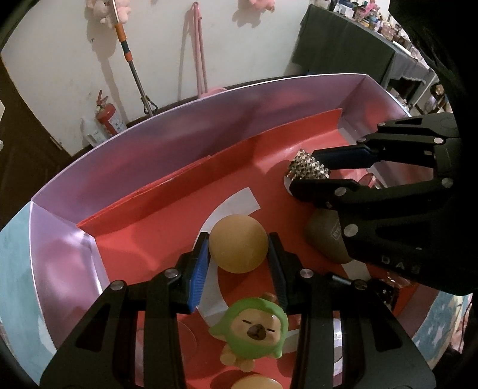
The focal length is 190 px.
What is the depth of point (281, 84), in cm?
10.7
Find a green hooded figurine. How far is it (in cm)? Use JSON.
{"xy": [254, 326], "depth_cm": 7.9}
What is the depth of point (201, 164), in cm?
12.1
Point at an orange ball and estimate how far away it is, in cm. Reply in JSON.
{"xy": [237, 251], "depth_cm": 10.8}
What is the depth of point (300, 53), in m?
1.038
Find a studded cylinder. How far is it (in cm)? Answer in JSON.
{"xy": [307, 168], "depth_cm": 12.8}
